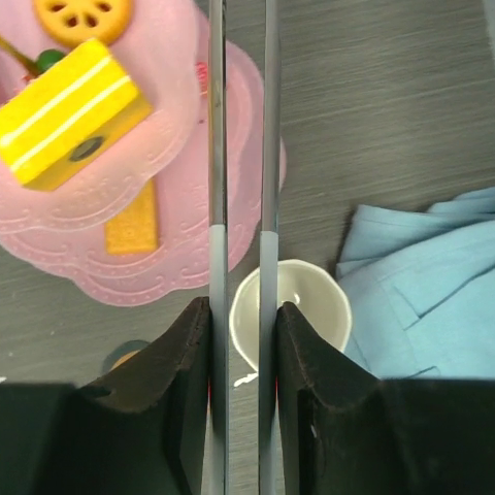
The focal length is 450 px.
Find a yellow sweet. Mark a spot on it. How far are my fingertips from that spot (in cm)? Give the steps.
Where the fingertips would meet: at (242, 307), depth ≈ 14.9 cm
Yellow sweet: at (81, 105), depth ≈ 18.3 cm
Ahead = object depth − fingertip depth = 18.3 − 14.9 = 3.4 cm
Right of the fingertips ≈ -6.7 cm
Down from the fingertips ≈ -7.9 cm
Distance = √(ahead² + right² + down²) = √(3.4² + (-6.7)² + (-7.9)²) = 10.9 cm
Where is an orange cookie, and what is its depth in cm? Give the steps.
Position in the image: (78, 21)
Edges: (41, 24), (128, 24)
Size in the image = 128 − 41 = 87 px
Physical size ≈ 4.0 cm
Distance = focal length × physical size / size in the image = 450 × 4.0 / 87 = 20.7 cm
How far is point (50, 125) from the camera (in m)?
0.183
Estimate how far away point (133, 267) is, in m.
0.299
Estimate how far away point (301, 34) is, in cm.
41.1
